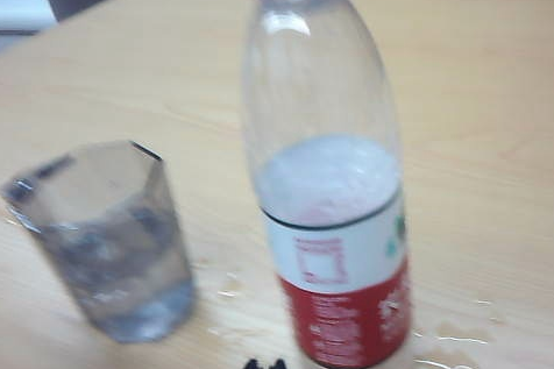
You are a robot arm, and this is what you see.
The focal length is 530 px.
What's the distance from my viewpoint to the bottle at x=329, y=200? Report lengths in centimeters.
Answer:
about 19.8 centimeters
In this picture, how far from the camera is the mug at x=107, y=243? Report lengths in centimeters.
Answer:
about 28.0 centimeters
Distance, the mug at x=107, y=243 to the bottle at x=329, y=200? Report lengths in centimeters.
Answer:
about 14.4 centimeters
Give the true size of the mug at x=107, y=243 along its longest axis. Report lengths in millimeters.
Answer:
about 127 millimeters
